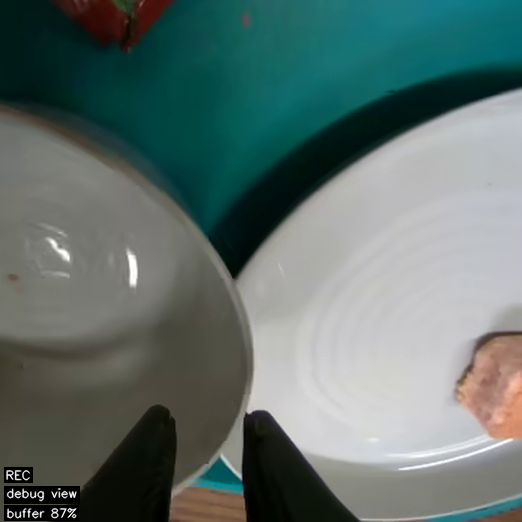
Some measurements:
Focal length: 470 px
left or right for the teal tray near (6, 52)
Left.
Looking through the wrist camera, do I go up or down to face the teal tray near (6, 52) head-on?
Up.
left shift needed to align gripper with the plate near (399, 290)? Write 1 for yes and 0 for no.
0
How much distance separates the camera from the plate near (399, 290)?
0.158 m.
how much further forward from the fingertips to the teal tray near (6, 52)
0.049 m.
